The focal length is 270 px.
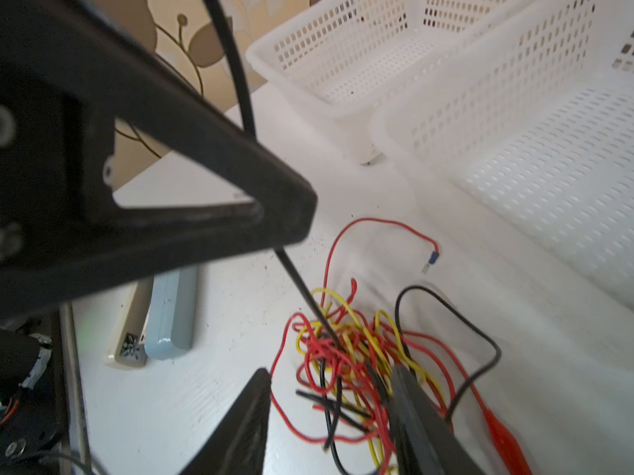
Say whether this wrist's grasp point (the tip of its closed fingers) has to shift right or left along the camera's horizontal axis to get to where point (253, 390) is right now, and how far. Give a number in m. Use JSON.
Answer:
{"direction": "left", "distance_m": 0.023}

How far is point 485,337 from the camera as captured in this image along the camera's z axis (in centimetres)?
20.7

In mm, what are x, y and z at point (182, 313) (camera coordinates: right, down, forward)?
(-137, 73, 283)

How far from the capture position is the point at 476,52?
0.232 metres

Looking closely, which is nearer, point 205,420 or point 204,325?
point 205,420

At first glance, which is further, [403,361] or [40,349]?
[40,349]

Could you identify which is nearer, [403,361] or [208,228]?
[208,228]

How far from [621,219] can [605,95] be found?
0.553 feet

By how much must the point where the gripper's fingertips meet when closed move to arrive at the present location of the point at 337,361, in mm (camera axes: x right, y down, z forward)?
(12, 36, 101)

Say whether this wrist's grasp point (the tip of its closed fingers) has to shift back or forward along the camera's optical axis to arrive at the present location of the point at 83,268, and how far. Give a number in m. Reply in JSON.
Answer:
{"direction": "back", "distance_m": 0.034}

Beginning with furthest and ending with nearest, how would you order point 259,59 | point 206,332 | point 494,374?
point 259,59, point 206,332, point 494,374

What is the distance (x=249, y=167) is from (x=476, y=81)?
0.918 feet

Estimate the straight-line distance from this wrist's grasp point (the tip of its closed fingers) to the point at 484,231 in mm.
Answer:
116

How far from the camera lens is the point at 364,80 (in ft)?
1.446

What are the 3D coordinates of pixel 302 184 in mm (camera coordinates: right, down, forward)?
(-4, -14, 72)

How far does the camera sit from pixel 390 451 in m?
0.172

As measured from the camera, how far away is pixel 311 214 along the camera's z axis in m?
0.076

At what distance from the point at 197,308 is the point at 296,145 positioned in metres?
0.255

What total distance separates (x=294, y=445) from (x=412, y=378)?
0.175 m

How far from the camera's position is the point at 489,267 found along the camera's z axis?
0.766ft

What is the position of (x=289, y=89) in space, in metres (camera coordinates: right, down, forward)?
(-0.029, -0.153, 0.291)

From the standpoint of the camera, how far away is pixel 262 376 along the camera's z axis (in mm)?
87

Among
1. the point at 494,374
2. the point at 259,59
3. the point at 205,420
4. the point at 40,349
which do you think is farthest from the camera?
the point at 259,59

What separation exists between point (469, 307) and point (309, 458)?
0.170 metres

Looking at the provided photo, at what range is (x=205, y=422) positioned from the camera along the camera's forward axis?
0.241m

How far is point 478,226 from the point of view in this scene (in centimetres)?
14.9

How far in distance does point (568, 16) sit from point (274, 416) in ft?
1.499
